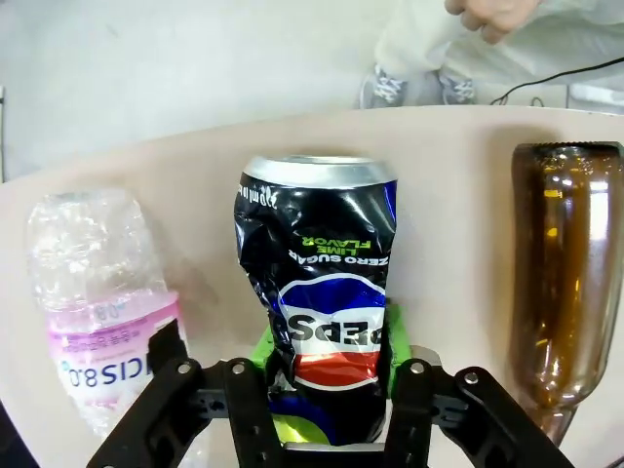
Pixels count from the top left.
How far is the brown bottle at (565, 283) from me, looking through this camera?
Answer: around 11 cm
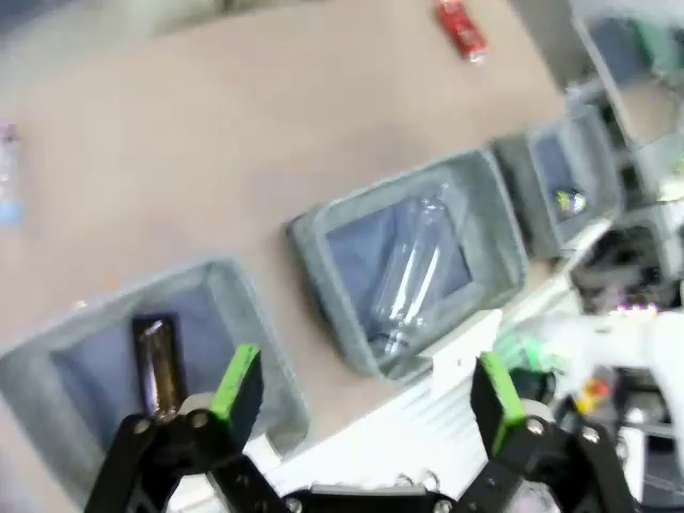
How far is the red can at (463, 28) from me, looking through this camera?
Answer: around 60 cm
